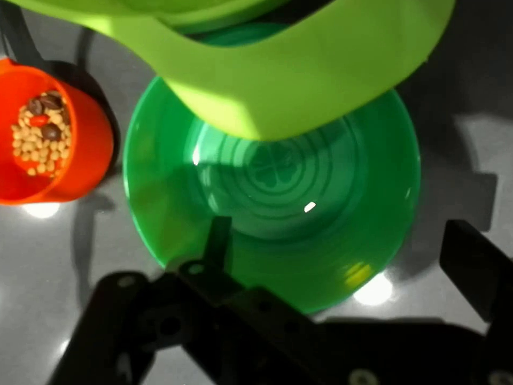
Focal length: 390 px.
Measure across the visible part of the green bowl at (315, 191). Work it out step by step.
Real size ≈ 12.3 cm
Edges: (125, 189), (415, 205)
Apparent size = √((415 - 125)² + (205 - 189)²) = 290 px
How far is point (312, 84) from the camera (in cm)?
11.9
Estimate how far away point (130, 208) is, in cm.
17.4
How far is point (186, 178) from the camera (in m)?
0.204
